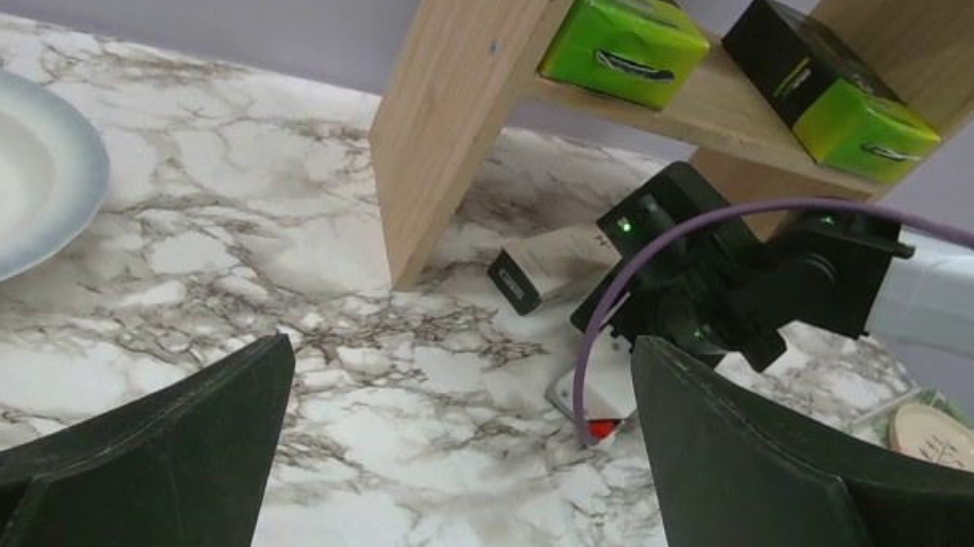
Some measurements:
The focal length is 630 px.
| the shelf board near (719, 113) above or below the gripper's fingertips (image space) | Above |
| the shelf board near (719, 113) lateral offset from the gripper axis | Right by 18 centimetres |
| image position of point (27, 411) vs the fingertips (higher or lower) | Lower |
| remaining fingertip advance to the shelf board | 32 centimetres |
